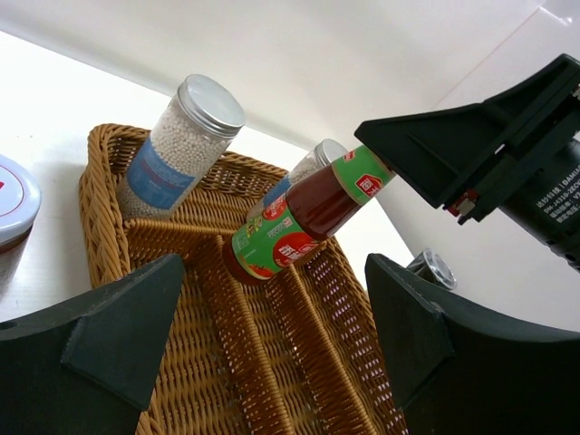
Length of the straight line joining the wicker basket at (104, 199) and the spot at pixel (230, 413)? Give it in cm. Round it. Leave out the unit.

20

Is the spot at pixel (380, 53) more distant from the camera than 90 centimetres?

no

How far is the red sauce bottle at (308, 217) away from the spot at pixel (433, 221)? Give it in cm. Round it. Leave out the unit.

68

